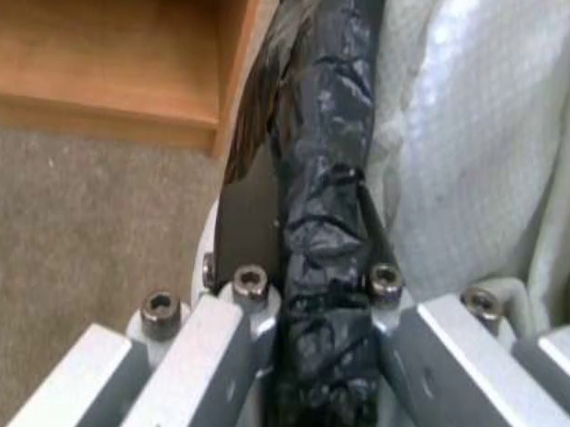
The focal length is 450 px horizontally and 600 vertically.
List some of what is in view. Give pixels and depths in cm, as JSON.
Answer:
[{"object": "folded black bag liner", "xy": [319, 120], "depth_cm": 10.2}]

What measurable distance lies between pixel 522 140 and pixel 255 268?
87 millimetres

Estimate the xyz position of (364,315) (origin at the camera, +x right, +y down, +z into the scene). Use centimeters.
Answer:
(1.6, 1.5, 9.3)

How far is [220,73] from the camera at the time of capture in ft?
2.181

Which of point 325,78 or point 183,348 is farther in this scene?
point 325,78

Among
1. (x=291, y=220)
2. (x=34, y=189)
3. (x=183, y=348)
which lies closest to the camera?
(x=183, y=348)

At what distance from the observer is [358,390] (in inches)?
3.65

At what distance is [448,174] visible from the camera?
12.7 cm

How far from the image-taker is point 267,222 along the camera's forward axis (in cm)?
10.8

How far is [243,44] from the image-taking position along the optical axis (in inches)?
21.82

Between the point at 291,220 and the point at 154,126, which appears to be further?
the point at 154,126

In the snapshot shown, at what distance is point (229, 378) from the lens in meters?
0.081

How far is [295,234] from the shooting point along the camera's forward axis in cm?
10.0

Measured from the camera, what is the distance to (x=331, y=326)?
0.092 metres

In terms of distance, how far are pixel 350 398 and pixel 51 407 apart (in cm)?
5.5

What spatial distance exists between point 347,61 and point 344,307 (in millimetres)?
42

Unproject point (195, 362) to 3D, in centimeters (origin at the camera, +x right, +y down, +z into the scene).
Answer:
(-1.5, 1.8, 7.4)
